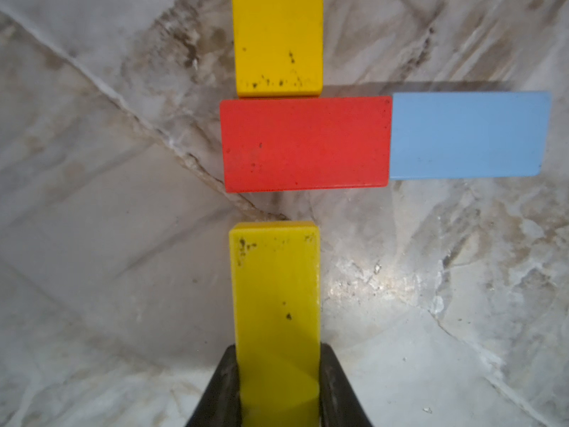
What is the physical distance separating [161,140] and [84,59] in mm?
37

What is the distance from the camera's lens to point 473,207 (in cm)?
11.0

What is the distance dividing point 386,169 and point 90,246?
0.398 ft

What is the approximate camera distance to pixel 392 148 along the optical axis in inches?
3.46

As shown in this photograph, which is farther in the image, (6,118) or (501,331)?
(501,331)

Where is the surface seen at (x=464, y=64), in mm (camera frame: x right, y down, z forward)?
(73, -57, 102)

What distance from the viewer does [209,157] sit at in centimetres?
9.7

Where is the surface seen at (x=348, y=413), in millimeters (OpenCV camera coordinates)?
(17, 48, 61)

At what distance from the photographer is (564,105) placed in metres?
0.108

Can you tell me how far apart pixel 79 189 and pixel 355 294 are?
0.124 metres

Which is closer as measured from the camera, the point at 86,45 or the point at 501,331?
the point at 86,45

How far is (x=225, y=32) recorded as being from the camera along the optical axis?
0.092 meters

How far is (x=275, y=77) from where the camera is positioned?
0.268 feet

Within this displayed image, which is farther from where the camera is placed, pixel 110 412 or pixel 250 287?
pixel 110 412

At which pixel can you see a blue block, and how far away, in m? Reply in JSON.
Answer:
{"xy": [468, 135], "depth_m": 0.090}

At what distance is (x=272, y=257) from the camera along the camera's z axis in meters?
0.074

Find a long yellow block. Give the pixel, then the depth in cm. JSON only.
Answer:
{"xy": [277, 314], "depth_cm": 7.6}

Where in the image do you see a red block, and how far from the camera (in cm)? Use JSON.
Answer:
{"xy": [304, 143], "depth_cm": 8.5}

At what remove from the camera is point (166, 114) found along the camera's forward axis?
0.307 feet
